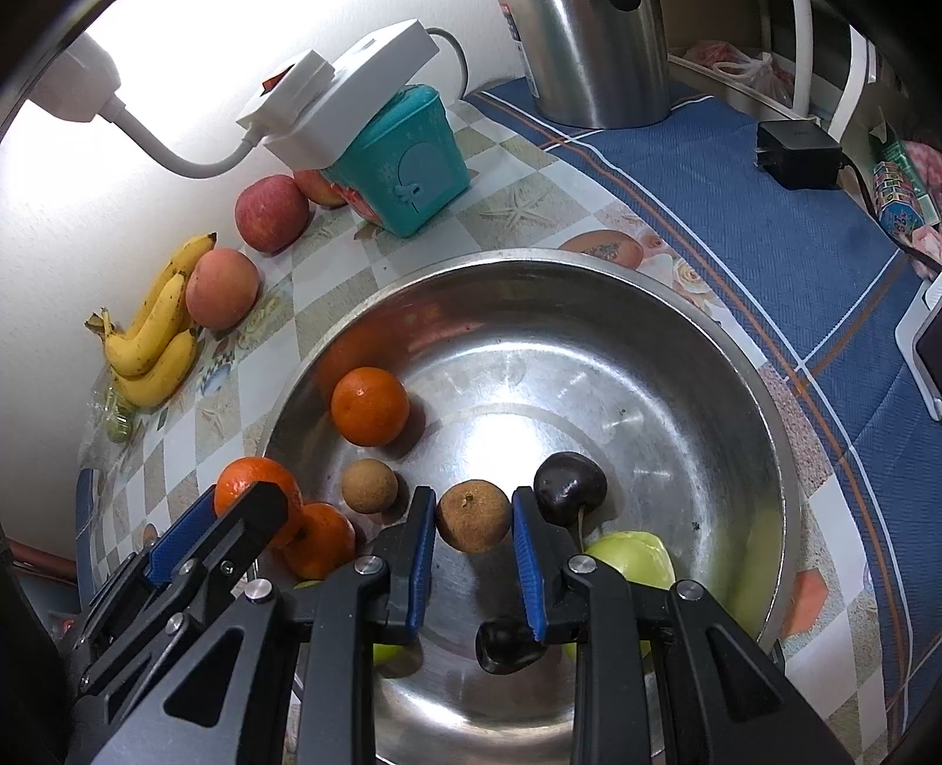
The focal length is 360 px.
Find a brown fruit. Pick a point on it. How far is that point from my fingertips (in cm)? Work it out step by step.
Where the fingertips would meet: pixel (472, 504), depth ≈ 12.9 cm
Brown fruit: pixel (472, 514), depth ≈ 11.1 cm
Forward = object depth - fingertip depth = 11.1 - 12.9 = -1.8 cm
Right of the fingertips ≈ 0.0 cm
Down from the fingertips ≈ -0.2 cm
Straight-line distance = √(forward² + right² + down²) = √((-1.8)² + 0.0² + (-0.2)²) = 1.8 cm
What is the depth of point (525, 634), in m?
0.109
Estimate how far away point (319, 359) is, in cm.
16.9
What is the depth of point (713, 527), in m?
0.110
